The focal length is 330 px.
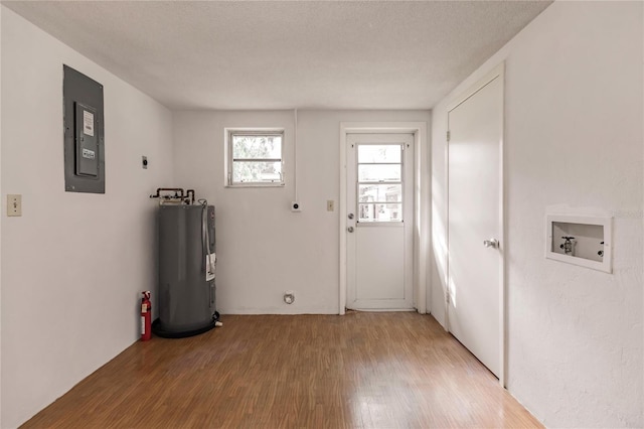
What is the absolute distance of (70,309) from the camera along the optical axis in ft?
7.22

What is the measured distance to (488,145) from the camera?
2383 mm

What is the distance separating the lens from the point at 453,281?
304cm

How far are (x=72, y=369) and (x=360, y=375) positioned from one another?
1981 millimetres

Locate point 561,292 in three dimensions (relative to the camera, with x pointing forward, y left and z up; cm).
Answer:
(170, -125, -41)

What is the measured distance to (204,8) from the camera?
1.76 meters

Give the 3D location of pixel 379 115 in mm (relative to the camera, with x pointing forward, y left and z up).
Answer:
(3672, -651, 1115)

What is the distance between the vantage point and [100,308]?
2.48 meters

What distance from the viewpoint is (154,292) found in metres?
3.31

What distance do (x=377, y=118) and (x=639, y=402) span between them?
306 centimetres

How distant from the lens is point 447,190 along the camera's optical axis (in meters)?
3.15

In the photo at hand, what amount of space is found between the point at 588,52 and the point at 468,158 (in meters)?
1.22

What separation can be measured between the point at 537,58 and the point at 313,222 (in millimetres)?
2472

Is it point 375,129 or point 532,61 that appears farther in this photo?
point 375,129

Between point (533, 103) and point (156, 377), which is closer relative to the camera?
point (533, 103)

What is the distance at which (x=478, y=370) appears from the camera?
2.43m

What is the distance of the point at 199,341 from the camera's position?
297 centimetres

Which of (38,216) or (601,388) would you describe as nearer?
(601,388)

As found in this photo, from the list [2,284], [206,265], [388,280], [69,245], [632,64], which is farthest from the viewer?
[388,280]

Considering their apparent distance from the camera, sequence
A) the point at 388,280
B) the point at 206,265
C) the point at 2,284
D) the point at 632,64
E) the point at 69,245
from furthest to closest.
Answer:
the point at 388,280 > the point at 206,265 > the point at 69,245 > the point at 2,284 > the point at 632,64

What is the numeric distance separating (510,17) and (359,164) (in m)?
2.15

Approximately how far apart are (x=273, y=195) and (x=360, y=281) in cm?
143

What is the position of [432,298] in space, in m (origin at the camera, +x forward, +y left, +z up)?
(3.64, -1.23, -0.94)
